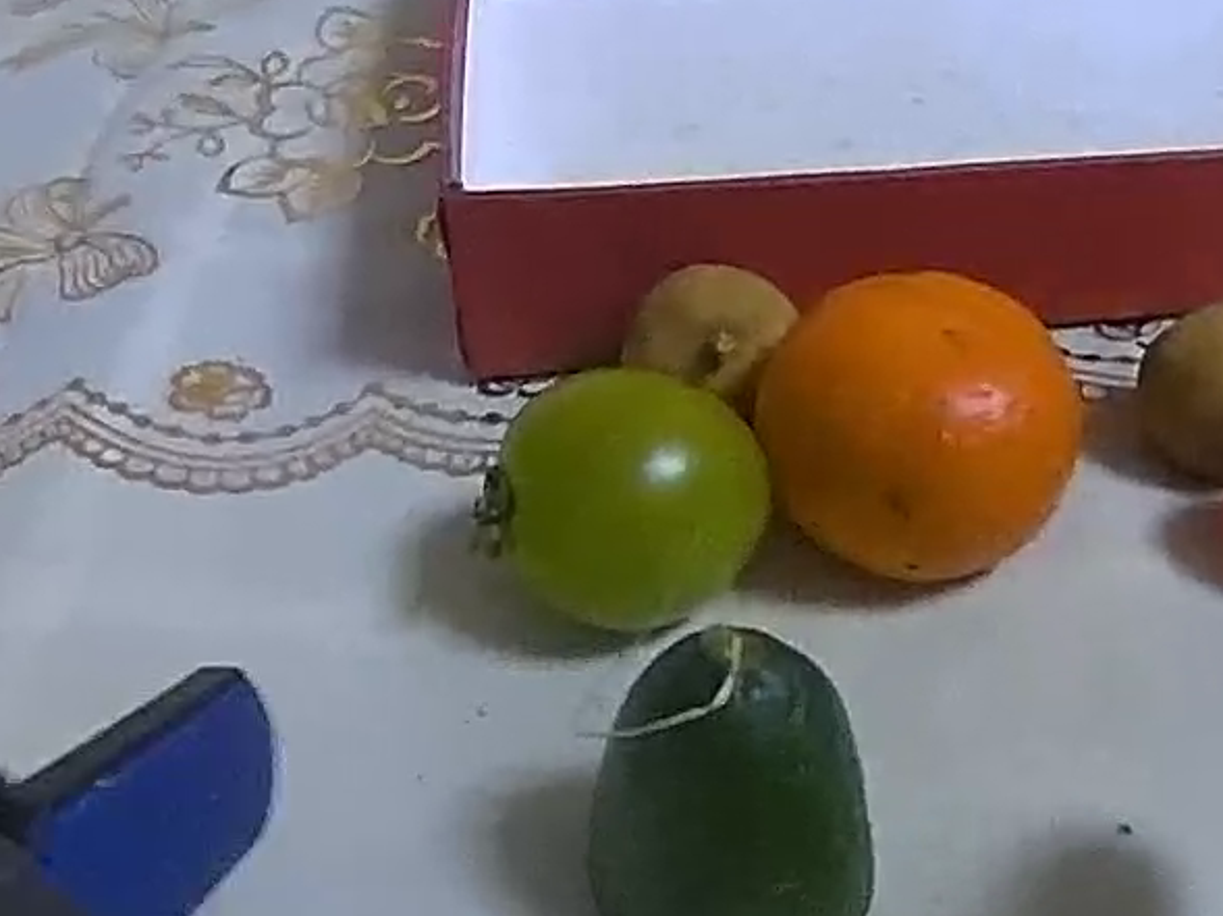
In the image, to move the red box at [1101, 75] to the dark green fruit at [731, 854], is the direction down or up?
down
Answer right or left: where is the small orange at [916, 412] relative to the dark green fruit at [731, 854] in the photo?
right
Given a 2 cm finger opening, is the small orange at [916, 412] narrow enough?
nope
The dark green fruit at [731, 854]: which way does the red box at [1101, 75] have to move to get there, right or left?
left
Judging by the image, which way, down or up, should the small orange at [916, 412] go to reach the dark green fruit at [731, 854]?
down
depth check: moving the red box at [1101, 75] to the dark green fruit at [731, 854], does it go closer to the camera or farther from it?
closer
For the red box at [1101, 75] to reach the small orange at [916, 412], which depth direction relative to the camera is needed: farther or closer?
closer
